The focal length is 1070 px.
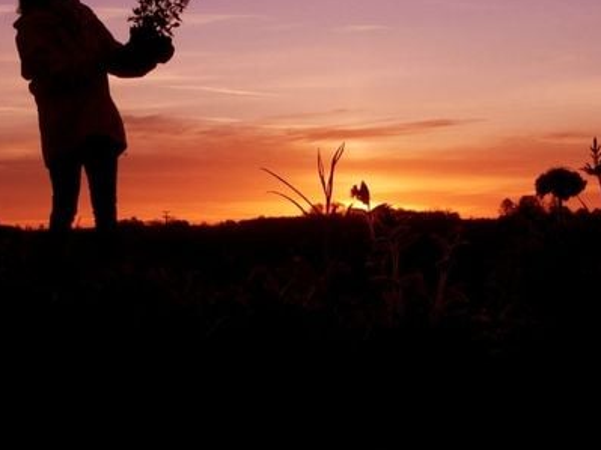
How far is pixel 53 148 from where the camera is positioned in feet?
27.4

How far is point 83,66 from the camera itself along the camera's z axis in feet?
26.8

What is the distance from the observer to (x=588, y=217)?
4.00 metres

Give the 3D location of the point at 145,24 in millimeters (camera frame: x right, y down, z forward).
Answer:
(-1103, -1431, 7533)

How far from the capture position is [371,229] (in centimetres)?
355

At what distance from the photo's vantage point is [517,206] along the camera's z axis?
14.6 feet

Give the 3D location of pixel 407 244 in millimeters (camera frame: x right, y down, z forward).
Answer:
(357, 66, 3643)

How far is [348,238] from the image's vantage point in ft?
32.7

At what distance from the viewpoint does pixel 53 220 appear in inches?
336

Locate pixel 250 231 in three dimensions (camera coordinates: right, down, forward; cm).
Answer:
(-52, 6, 1108)

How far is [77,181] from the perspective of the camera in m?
8.59

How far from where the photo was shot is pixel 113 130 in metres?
8.36

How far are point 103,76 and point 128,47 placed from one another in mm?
735
